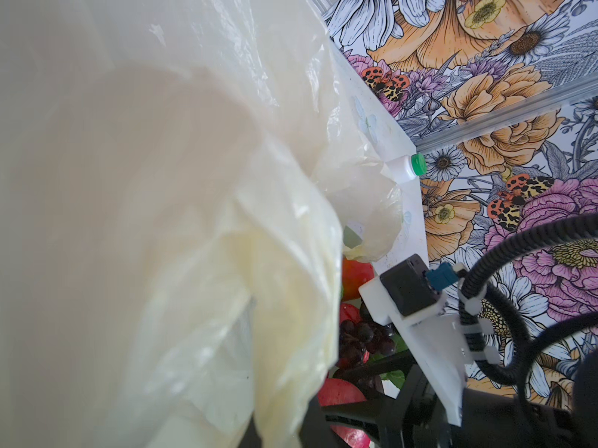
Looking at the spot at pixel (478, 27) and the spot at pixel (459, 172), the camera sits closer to the spot at pixel (478, 27).
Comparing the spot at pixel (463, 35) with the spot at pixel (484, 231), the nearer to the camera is the spot at pixel (463, 35).
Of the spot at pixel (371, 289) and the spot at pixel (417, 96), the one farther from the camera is the spot at pixel (417, 96).
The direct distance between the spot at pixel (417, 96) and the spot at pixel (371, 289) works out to 72.2 cm.
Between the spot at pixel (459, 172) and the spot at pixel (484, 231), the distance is 19.1 cm.
